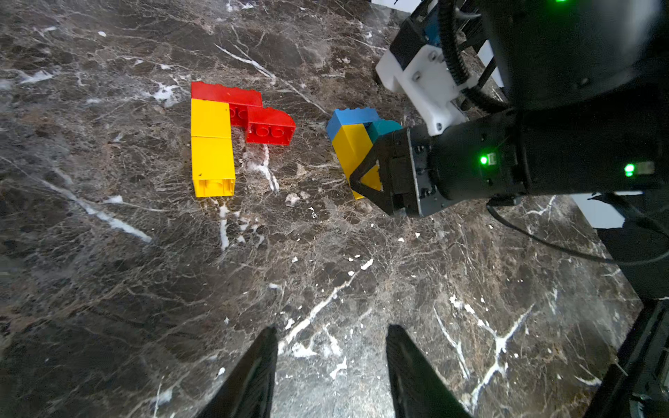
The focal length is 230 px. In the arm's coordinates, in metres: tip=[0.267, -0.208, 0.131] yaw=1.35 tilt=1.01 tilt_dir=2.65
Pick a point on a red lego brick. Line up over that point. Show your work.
Red lego brick: at (270, 128)
Spot straight below the gripper: (272, 336)
Gap right in the picture ≈ -0.026 m
Gap up in the picture ≈ 0.179 m
Picture right, in the arm's axes = (cos(yaw), sin(yaw)) = (cos(1.35), sin(1.35)) = (0.219, 0.976)
Picture up, in the arm's axes = (-sin(yaw), cos(yaw)) = (-0.976, 0.219)
Move = gap right × picture right + gap up × picture up = -0.026 × (0.219, 0.976) + 0.179 × (-0.976, 0.219) = (-0.180, 0.014) m
Target = tip + move = (0.267, -0.208) + (-0.180, 0.014) = (0.087, -0.194) m
Length of the move = √((-0.180)² + 0.014²) = 0.181 m
Lined up before moving (within 0.02 m)? 0.181 ≥ 0.02, so no
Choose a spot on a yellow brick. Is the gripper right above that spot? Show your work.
Yellow brick: at (210, 114)
Spot straight below the gripper: (272, 336)
Gap right in the picture ≈ -0.080 m
Gap up in the picture ≈ 0.165 m
Picture right, in the arm's axes = (cos(yaw), sin(yaw)) = (cos(1.35), sin(1.35)) = (0.219, 0.976)
Picture up, in the arm's axes = (-sin(yaw), cos(yaw)) = (-0.976, 0.219)
Move = gap right × picture right + gap up × picture up = -0.080 × (0.219, 0.976) + 0.165 × (-0.976, 0.219) = (-0.179, -0.042) m
Target = tip + move = (0.267, -0.208) + (-0.179, -0.042) = (0.088, -0.250) m
Length of the move = √((-0.179)² + (-0.042)²) = 0.184 m
Lined up (within 0.02 m)? 0.184 ≥ 0.02, so no
